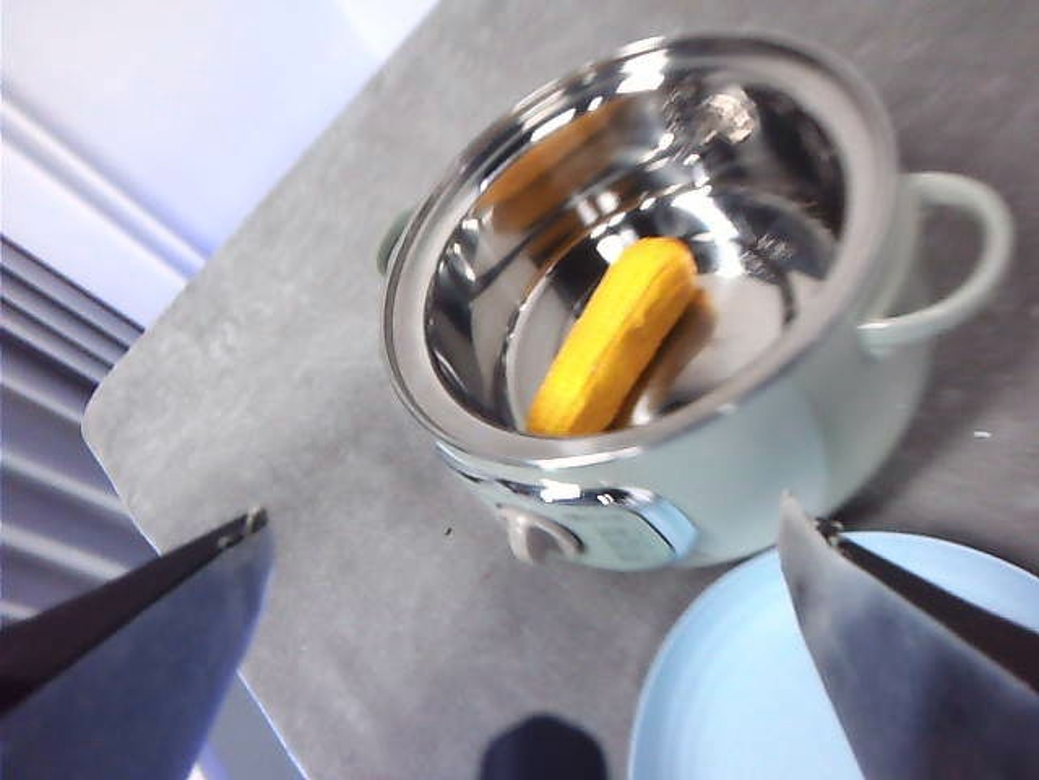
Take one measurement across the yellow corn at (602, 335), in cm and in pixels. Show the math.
Physical size ≈ 4.5 cm
Edge pixels: (576, 318), (650, 366)
Size in the image = √((650 - 576)² + (366 - 318)²) = 88 px
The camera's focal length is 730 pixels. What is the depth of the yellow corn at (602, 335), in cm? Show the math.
Distance from the camera = focal length · physical size / size in the image = 730 · 4.5 / 88 = 37.3 cm
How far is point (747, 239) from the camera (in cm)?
40.5
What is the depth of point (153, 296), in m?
1.313
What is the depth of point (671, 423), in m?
0.259
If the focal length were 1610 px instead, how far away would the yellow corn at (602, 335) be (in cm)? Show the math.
Distance from the camera = focal length · physical size / size in the image = 1610 · 4.5 / 88 = 82.3 cm
